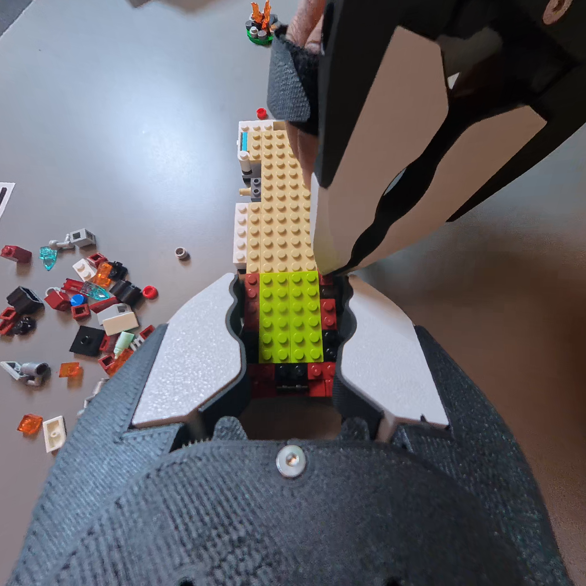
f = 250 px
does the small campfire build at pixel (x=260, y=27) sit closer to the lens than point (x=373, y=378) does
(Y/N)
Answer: N
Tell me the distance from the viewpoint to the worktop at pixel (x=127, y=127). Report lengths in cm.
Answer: 19.8 cm
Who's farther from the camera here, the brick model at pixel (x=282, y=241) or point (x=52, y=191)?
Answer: Point (x=52, y=191)
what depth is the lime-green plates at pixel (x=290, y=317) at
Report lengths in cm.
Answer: 13.0 cm
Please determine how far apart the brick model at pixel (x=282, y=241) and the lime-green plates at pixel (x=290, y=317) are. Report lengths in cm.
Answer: 4.5 cm
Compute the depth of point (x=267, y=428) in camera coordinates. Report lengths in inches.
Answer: 5.3 in
